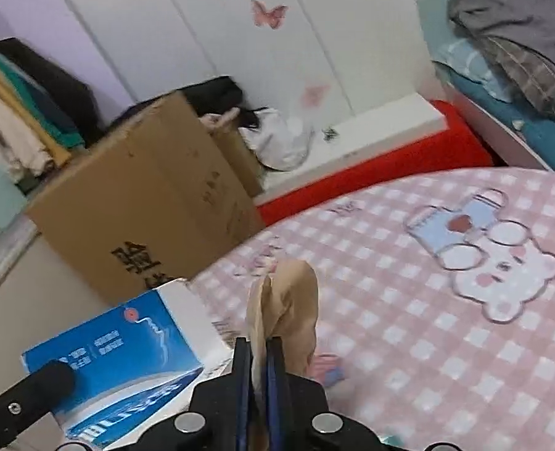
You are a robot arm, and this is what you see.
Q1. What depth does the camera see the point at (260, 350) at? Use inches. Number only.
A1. 4.3

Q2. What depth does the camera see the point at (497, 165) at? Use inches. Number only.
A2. 41.0

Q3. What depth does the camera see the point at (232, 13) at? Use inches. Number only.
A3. 46.9

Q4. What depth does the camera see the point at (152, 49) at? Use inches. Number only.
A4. 49.7

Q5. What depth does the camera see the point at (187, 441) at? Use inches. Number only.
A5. 2.7

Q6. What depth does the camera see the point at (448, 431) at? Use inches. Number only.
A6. 6.1

